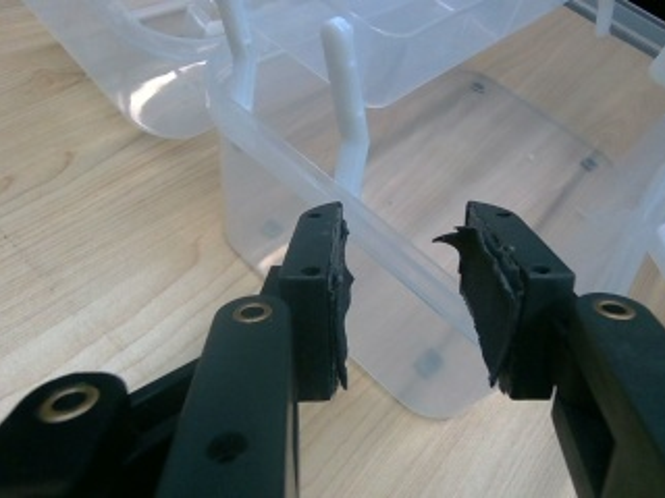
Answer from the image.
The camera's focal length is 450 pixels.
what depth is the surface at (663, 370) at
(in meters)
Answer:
0.057 meters.
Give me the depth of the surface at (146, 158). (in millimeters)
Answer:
290 millimeters.
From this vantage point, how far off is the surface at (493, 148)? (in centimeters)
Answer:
35.7 centimeters.
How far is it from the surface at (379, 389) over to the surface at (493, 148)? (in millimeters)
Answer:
228 millimeters.
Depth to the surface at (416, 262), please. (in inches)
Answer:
5.9 inches.
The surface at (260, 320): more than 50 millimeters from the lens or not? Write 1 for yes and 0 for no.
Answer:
1
